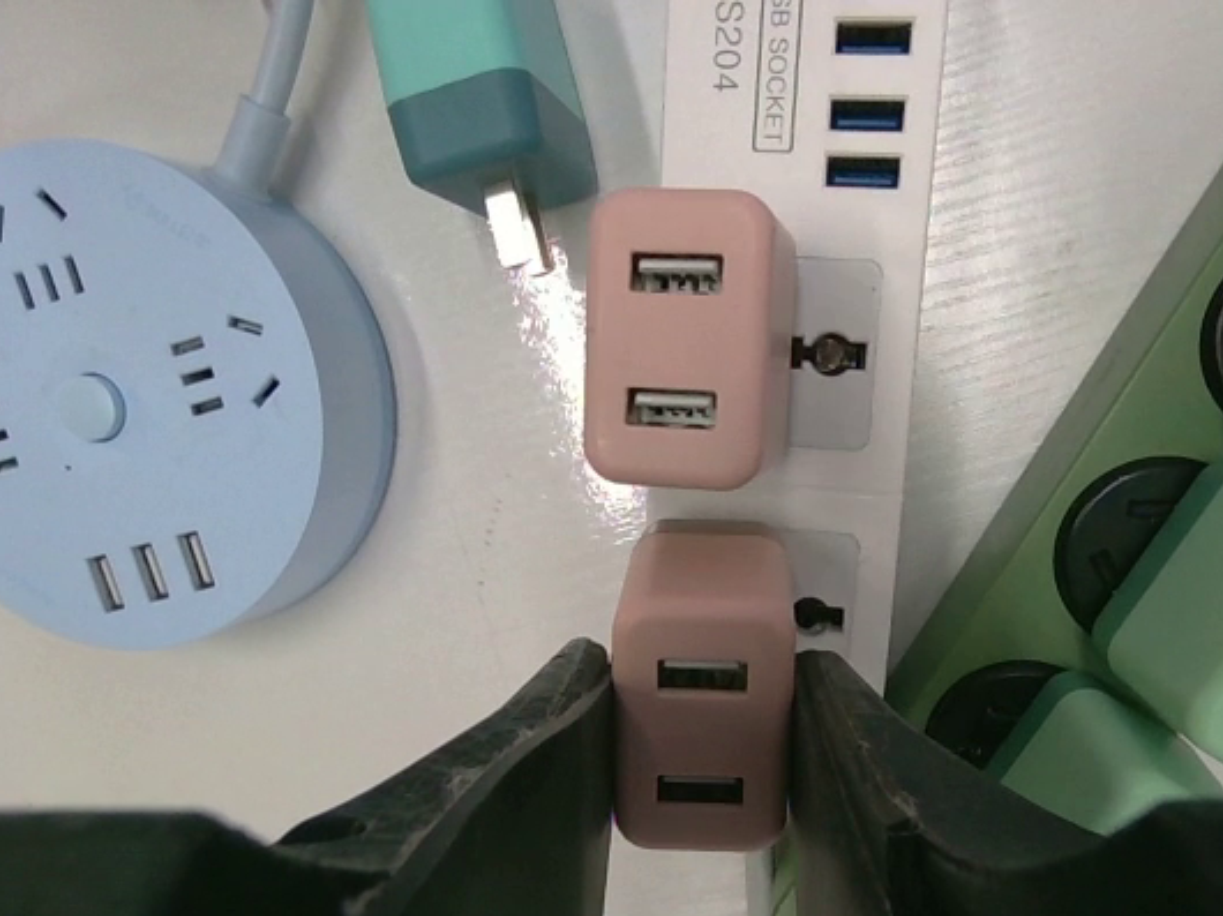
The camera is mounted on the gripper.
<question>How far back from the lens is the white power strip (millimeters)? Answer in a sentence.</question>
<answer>I'd estimate 149mm.</answer>
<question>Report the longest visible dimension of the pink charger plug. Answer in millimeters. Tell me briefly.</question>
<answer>Maybe 50mm.</answer>
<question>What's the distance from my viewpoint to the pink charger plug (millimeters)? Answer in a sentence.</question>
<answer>It's 129mm away.</answer>
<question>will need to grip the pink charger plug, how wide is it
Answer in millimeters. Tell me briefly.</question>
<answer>Roughly 25mm.</answer>
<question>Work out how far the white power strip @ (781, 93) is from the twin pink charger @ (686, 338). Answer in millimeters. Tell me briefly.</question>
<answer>57mm or so.</answer>
